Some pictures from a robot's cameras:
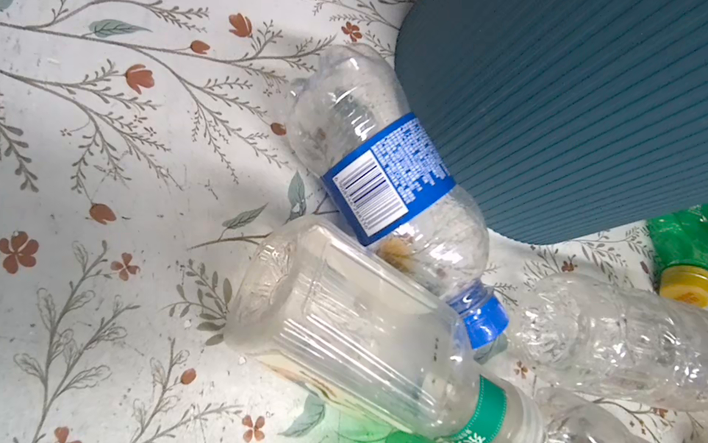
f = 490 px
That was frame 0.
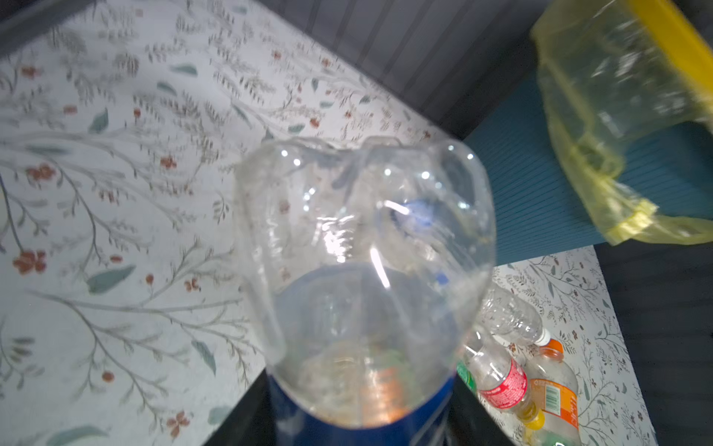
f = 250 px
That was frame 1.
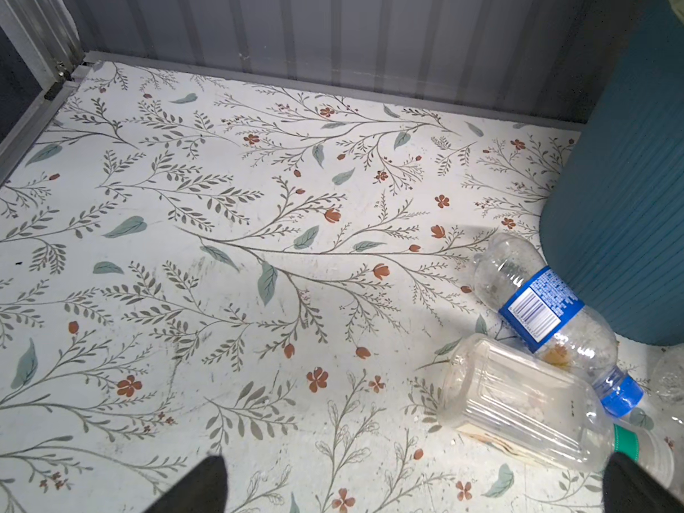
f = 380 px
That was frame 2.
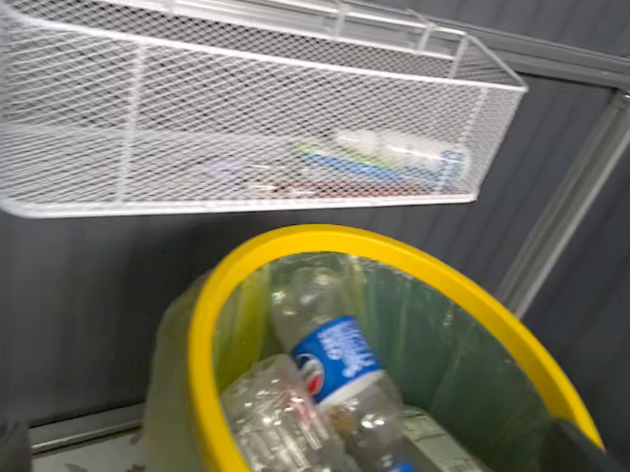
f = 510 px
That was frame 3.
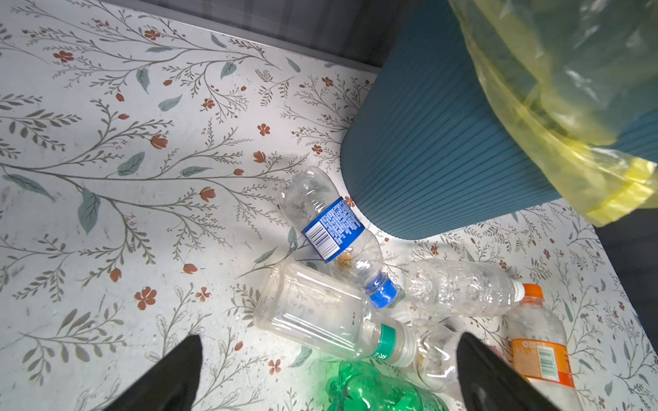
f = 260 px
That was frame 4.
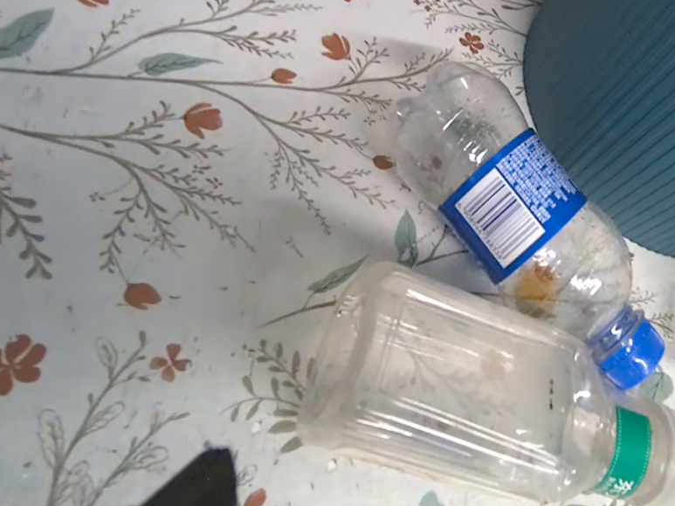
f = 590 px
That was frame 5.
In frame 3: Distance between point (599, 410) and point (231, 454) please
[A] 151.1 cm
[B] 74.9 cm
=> B
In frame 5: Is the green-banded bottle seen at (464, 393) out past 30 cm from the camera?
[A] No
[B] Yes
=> A
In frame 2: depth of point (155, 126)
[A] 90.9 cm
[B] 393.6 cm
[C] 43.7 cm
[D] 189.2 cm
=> C
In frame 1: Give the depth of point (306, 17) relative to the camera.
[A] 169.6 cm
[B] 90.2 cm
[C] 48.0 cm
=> C
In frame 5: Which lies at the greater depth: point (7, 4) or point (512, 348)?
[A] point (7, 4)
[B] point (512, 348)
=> A
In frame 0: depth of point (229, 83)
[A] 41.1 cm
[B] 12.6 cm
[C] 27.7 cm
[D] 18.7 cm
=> C
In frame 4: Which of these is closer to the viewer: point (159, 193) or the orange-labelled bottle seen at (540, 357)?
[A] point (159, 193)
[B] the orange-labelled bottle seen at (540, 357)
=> A
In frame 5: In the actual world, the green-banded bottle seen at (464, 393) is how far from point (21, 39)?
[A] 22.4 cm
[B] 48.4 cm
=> A
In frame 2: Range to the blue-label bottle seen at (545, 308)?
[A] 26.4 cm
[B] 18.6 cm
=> A
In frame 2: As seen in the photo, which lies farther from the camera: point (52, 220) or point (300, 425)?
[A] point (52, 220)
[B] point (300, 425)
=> A
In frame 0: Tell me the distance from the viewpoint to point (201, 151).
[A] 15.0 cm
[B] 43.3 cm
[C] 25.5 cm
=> C
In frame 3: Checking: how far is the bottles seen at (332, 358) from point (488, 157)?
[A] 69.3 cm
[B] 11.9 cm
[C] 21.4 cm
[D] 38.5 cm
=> C
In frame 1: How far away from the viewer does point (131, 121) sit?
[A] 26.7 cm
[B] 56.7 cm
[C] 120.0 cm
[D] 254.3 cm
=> A
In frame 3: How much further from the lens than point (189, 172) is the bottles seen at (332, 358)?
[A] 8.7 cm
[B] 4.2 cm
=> A
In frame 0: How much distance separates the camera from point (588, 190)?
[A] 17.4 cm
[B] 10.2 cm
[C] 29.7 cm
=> C
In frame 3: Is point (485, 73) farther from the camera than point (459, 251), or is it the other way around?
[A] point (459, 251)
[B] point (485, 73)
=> A
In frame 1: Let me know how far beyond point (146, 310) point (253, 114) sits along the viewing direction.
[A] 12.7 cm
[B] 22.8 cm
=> A
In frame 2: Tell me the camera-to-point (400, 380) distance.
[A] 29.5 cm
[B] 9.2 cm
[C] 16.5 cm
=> A
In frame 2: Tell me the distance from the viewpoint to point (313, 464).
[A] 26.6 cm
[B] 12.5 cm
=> A
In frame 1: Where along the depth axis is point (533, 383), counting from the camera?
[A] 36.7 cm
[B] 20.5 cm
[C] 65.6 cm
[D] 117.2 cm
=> A
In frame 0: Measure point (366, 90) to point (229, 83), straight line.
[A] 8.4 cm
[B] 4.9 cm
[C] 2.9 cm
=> A
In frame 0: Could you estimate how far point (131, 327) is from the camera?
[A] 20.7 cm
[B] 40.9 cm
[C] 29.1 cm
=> A
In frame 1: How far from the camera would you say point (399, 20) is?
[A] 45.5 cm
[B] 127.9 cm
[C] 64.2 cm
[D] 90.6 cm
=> A
